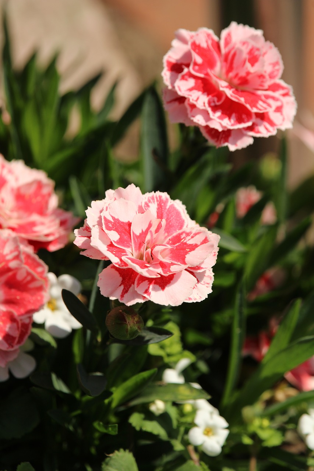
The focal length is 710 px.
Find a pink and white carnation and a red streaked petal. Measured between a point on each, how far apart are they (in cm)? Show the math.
Pink and white carnation: at (148, 247), depth ~ 21.5 cm
Red streaked petal: at (119, 285), depth ~ 20.3 cm
Offset in the image plane ~ 1.3 cm
Depth offset = 21.5 - 20.3 = 1.2 cm
Distance = sqrt(offset in the image plane**2 + depth offset**2) = sqrt(1.3**2 + 1.2**2) = 1.8 cm
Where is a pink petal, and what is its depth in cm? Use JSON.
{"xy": [167, 288], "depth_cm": 20.3}
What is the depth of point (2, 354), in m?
0.234
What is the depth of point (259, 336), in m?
0.339
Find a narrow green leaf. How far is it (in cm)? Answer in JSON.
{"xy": [236, 343], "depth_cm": 28.4}
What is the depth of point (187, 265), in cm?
20.4
